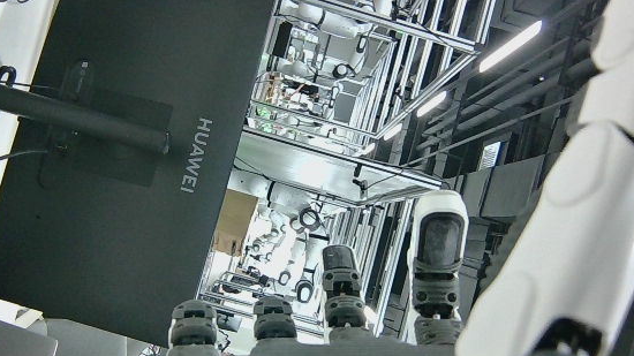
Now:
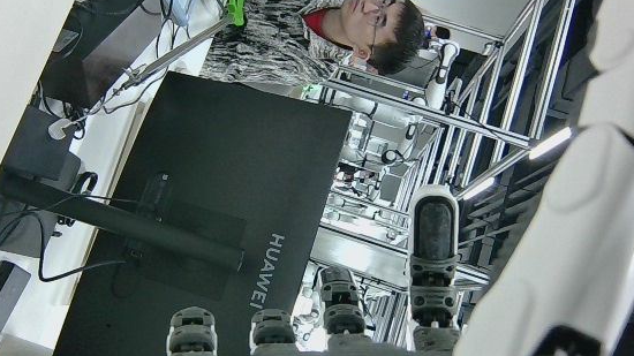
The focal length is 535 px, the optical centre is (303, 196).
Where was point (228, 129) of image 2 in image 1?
[149, 12]
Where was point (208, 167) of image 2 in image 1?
[129, 52]
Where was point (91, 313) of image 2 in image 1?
[19, 207]
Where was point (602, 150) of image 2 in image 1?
on the gripper
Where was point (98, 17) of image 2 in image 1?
out of view
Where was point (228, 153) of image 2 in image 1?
[150, 37]
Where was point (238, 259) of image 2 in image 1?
[163, 142]
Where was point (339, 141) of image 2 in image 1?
[265, 22]
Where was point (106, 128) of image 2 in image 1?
[21, 19]
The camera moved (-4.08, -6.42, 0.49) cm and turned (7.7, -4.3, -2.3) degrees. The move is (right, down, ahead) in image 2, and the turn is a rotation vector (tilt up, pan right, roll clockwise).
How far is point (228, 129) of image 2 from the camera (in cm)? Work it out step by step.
Match in image 1: (149, 12)
Lens distortion: small
Corrected for the turn = (149, 12) rotated by (-7.7, 4.3, 2.3) degrees = (202, 87)
Parallax in y = 87 - 129 = -42 px
Pixels from centre = 87 - 196 = -109 px
Depth = (focal length · move down - pixels from centre · move ahead) / parallax = (535 · (-6.42) - (-109) · 0.49) / (-42) = (-3434.7 - (-53.41)) / (-42) = -3381.29 / (-42) = 80.5 cm
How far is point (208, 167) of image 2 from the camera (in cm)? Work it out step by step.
Match in image 1: (129, 52)
Lens distortion: small
Corrected for the turn = (129, 52) rotated by (-7.7, 4.3, 2.3) degrees = (181, 123)
Parallax in y = 123 - 167 = -44 px
Pixels from centre = 123 - 196 = -73 px
Depth = (focal length · move down - pixels from centre · move ahead) / parallax = (535 · (-6.42) - (-73) · 0.49) / (-44) = (-3434.7 - (-35.77)) / (-44) = -3398.93 / (-44) = 77.2 cm
